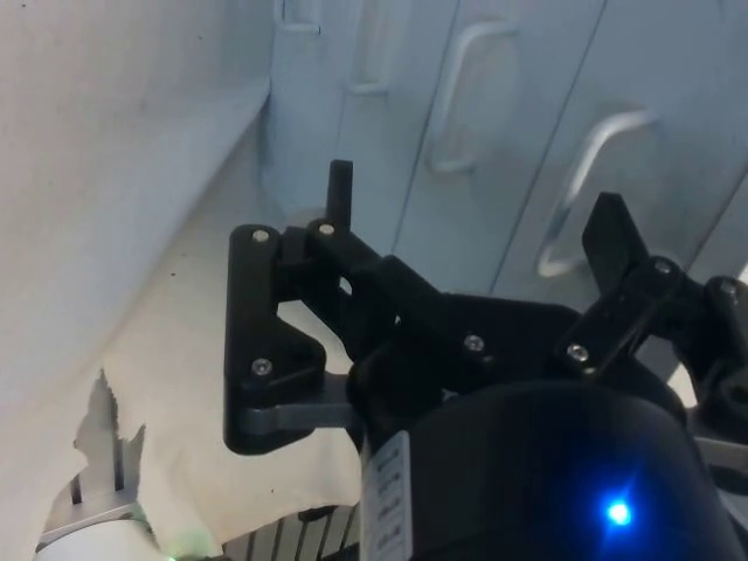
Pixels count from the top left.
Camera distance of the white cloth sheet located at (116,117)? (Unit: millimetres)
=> 452 millimeters.
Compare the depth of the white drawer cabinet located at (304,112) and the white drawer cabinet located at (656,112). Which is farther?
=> The white drawer cabinet located at (304,112).
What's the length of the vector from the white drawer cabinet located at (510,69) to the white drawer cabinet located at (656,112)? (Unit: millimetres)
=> 73 millimeters.
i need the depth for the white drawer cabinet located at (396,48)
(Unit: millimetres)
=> 354 millimeters.
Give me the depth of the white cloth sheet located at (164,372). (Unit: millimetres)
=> 625 millimeters.
